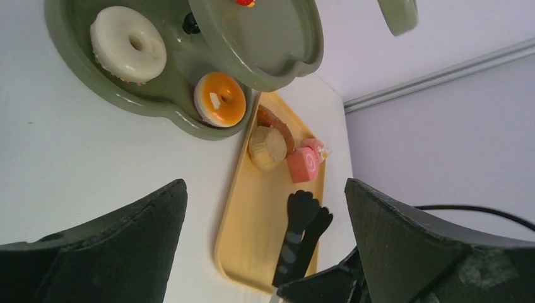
Would a leftward move of the gripper carry it toward the pink swirl cake @ (303, 165)? Reply YES or NO.
NO
Hey, is the tray @ (252, 253) off to the left of your fingertips? Reply YES or NO.
YES
To get the tray @ (252, 253) to the pink swirl cake @ (303, 165), which way does it have to go in the frame: down or up?
up
